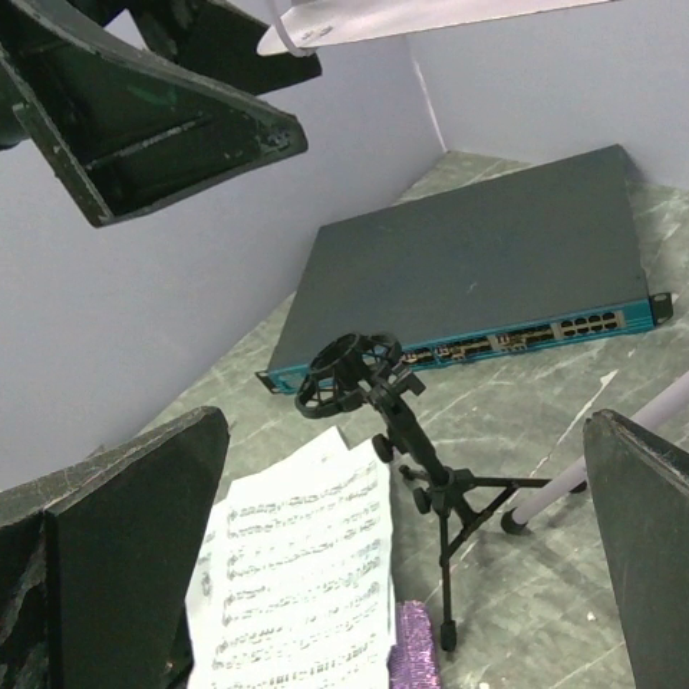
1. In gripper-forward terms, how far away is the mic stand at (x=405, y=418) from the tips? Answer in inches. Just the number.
6.2
